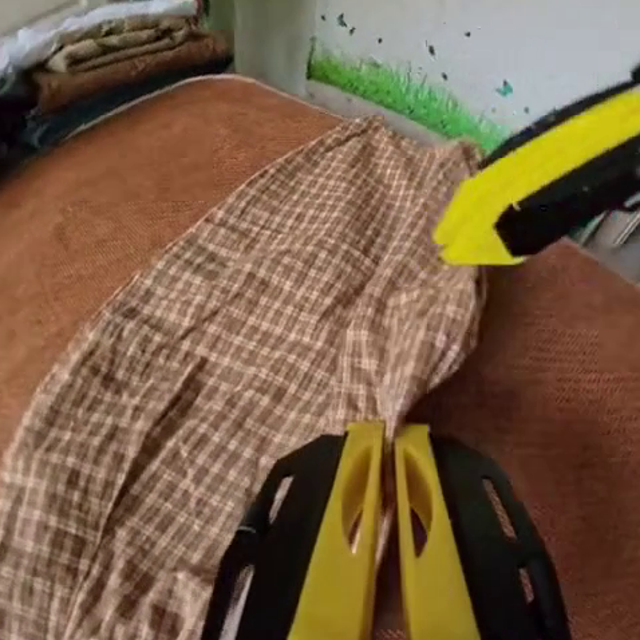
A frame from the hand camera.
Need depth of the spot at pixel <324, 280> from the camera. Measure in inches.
Approximately 14.9 inches
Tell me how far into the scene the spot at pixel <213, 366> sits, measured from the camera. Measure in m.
Approximately 0.330 meters
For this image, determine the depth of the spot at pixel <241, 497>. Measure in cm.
Approximately 26.1 centimeters
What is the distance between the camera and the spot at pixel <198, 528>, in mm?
Approximately 246 millimeters
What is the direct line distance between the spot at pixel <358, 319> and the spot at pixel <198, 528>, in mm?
Approximately 222 millimeters
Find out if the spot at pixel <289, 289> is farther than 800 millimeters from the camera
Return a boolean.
False
